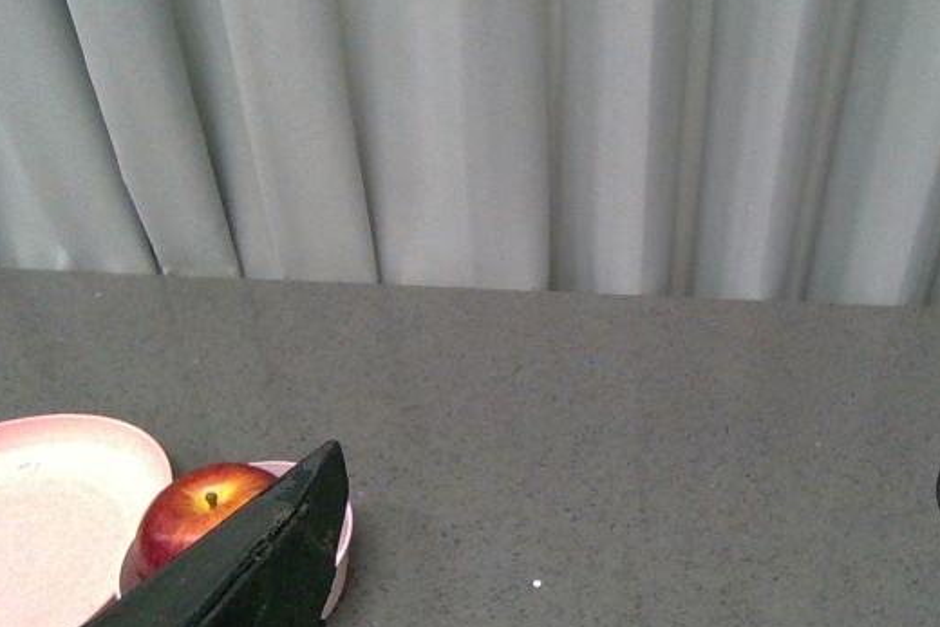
To grab the apple, do I steer left or right? left
how far in front of the tool tip is the apple, along the approach 0.179 m
quick one: wrist camera frame, up or down for the fingers to point at the apple down
